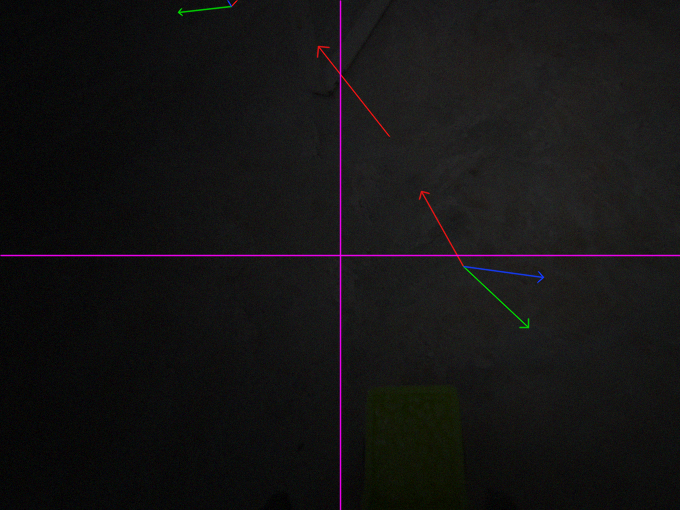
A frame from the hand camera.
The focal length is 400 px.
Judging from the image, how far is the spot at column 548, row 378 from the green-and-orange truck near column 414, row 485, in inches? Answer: Looks like 2.6 inches.
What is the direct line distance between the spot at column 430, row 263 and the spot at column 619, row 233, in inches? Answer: Straight line: 3.1 inches.
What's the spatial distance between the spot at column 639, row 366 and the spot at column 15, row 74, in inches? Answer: The distance is about 14.0 inches.
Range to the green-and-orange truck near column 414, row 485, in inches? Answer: About 3.6 inches from the camera.
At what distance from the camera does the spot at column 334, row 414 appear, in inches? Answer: 5.2 inches or so.
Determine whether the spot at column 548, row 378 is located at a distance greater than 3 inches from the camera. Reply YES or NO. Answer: YES
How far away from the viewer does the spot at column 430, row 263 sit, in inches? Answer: Depth: 6.2 inches.
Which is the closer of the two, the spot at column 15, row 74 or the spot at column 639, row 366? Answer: The spot at column 639, row 366 sits closer.
